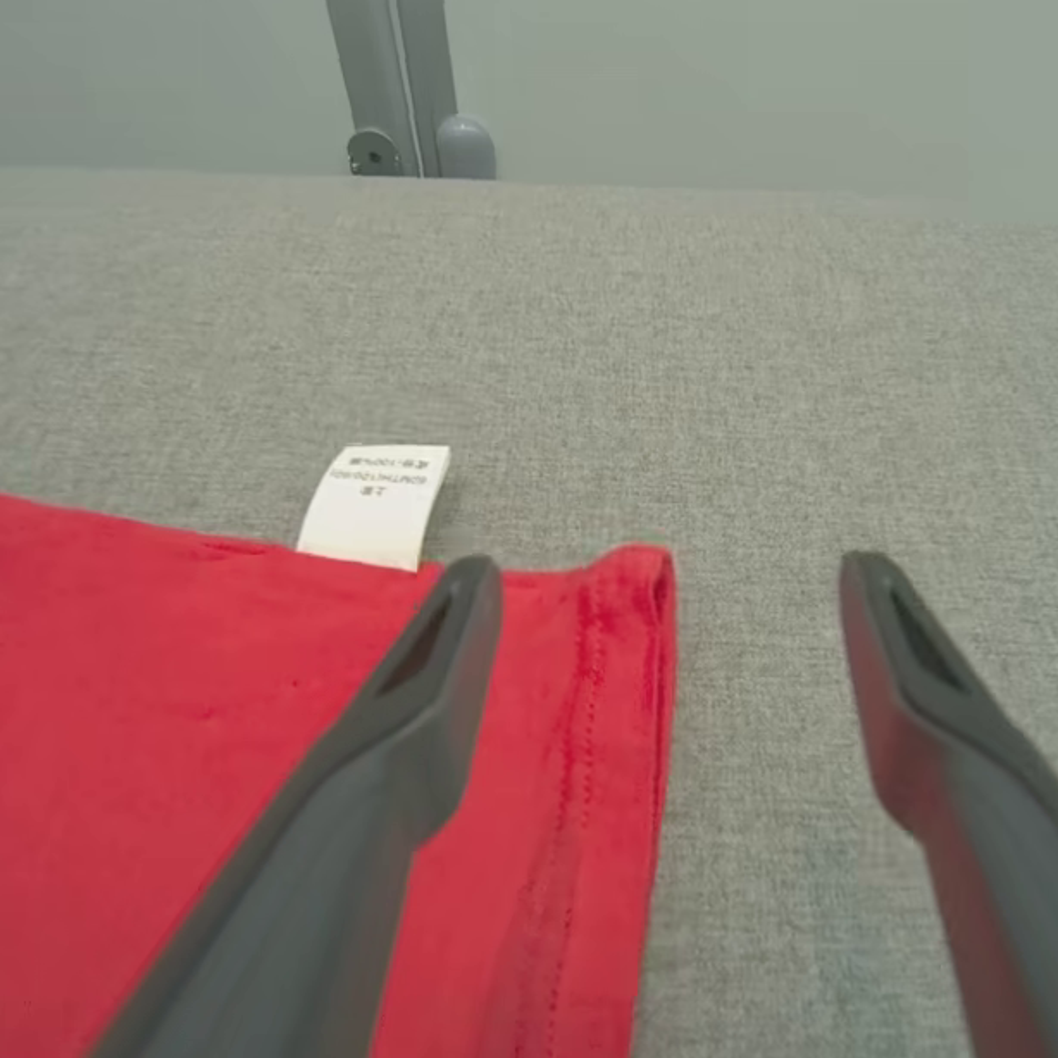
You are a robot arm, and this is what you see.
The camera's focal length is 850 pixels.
1. What width must the gripper clear to close on the label, in inches?
About 1.0 inches.
2. Depth of the label from the viewer, in inches?
About 7.4 inches.
